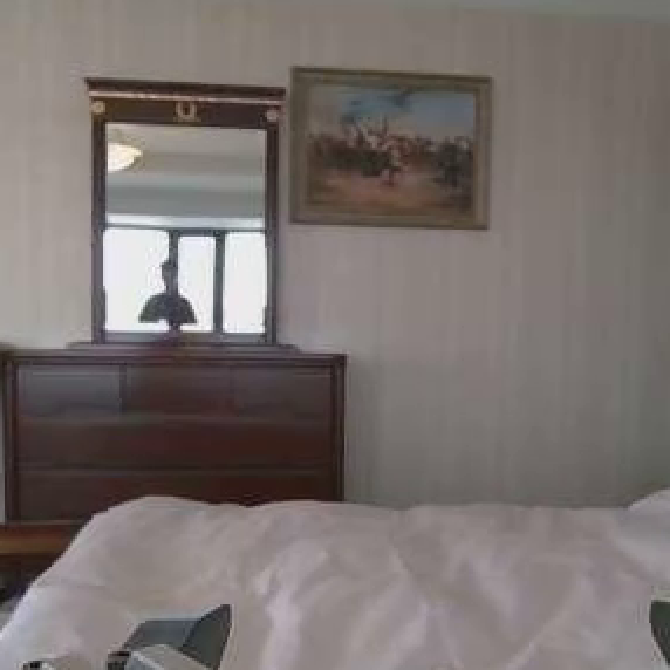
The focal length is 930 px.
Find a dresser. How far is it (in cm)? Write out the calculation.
Position in the image: (115, 422)
Opposite edges: (6, 434), (341, 426)
Size in pixels = sqrt((341 - 6)^2 + (434 - 426)^2) = 335 px
Physical size: about 112.6 cm
Depth = focal length * physical size / size in pixels = 930 * 112.6 / 335 = 312.6 cm
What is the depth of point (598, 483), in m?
3.95
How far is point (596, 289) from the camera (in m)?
3.88
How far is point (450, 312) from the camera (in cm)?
379.5
